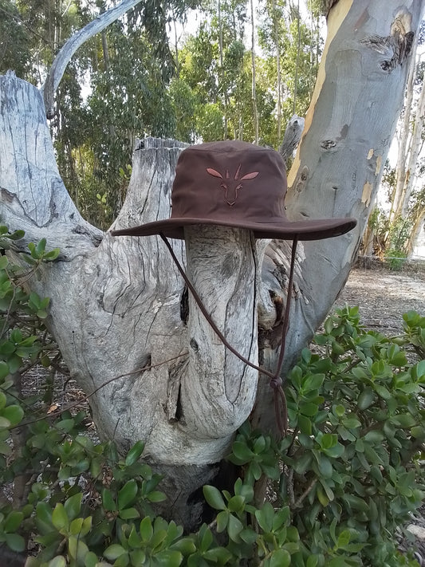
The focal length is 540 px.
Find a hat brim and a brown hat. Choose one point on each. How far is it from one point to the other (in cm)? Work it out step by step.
Hat brim: at (257, 227), depth ≈ 69.1 cm
Brown hat: at (234, 196), depth ≈ 73.3 cm
Offset in the image plane ≈ 5.4 cm
Depth offset = 73.3 - 69.1 = 4.2 cm
Straight-line distance = √(offset in the image plane² + depth offset²) = √(5.4² + 4.2²) = 6.8 cm
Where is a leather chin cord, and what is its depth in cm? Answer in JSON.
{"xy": [285, 323], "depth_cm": 81.3}
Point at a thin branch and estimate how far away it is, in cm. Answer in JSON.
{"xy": [96, 389], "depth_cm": 93.1}
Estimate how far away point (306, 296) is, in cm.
100.0
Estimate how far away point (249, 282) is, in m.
0.80
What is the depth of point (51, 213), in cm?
111.0
